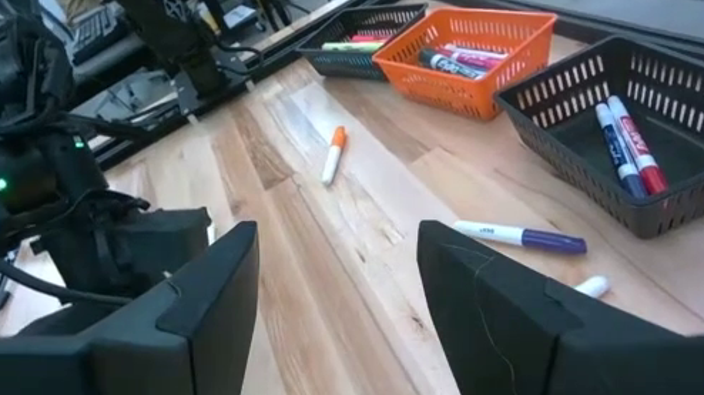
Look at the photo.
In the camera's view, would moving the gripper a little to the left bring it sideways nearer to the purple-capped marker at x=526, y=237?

no

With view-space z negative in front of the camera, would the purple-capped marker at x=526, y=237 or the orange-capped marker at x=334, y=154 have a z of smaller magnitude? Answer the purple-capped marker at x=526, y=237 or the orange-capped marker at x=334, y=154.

the purple-capped marker

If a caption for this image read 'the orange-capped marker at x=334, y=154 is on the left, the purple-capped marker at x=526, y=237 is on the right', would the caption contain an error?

no

